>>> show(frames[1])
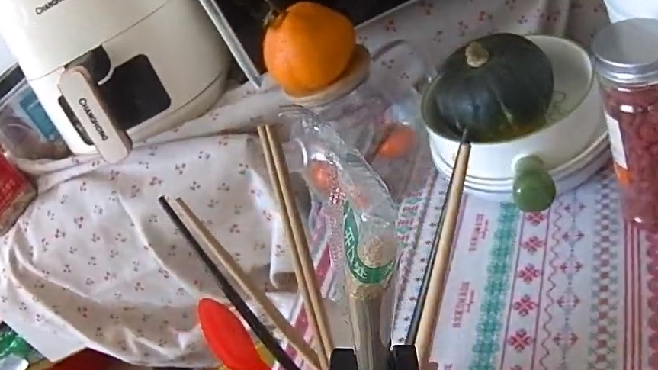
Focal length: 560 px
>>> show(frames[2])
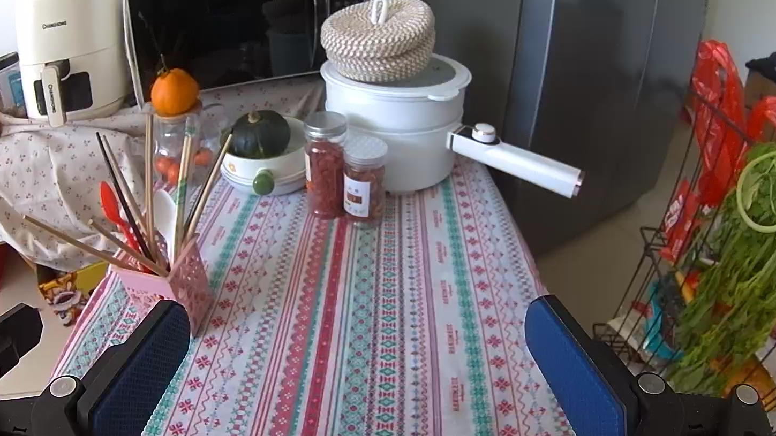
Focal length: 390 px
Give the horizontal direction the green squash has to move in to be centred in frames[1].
Left
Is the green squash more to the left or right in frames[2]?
Left
